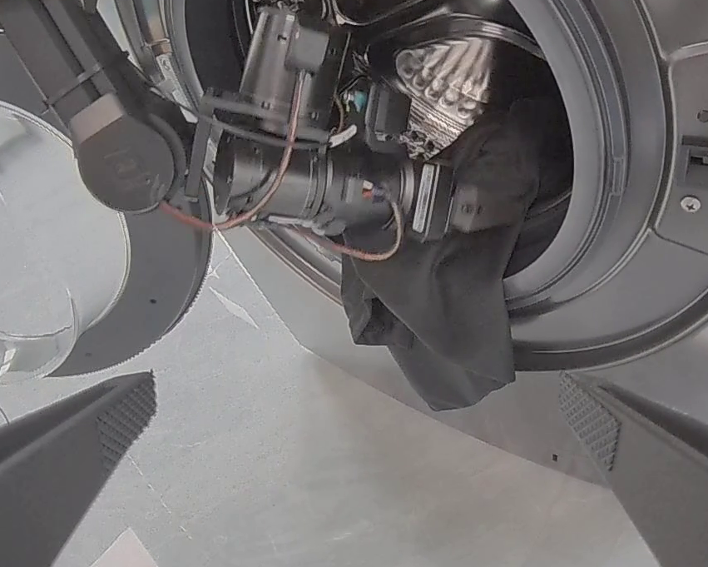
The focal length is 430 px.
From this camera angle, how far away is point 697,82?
0.116 meters

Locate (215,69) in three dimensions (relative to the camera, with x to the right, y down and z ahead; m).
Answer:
(-0.114, -0.169, 0.310)

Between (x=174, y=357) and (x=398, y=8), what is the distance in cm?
74.2

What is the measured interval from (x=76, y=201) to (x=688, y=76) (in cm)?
44.8

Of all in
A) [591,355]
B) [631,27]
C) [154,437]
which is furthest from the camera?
[154,437]

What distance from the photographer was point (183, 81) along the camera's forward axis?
12.62 inches

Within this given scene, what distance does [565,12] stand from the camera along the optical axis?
0.122 metres

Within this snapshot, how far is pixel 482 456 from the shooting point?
21.57 inches

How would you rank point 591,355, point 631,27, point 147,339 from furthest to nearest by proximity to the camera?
point 147,339 → point 591,355 → point 631,27

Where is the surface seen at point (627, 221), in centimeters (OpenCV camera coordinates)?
(12.9, -2.3, 18.3)

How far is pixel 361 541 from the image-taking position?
53.1cm

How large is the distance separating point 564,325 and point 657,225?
11.4cm

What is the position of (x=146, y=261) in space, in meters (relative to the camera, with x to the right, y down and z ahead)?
(-0.214, -0.016, 0.427)

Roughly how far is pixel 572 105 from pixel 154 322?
478mm

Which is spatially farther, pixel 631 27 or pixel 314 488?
pixel 314 488

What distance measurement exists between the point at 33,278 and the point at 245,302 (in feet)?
1.627

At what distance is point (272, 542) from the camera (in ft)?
1.840

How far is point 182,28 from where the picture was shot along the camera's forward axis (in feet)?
0.854

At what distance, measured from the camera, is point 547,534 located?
46.2 centimetres

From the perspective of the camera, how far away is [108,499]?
0.667m

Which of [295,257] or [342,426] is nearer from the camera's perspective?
[295,257]

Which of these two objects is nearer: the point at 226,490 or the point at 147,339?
the point at 147,339

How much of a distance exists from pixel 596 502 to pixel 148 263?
1.849ft
